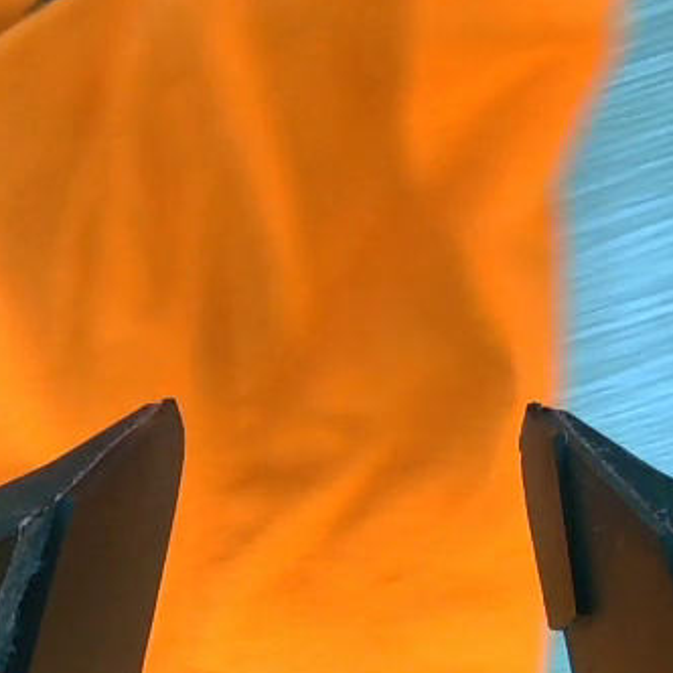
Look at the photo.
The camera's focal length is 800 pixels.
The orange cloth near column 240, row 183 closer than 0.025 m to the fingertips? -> no
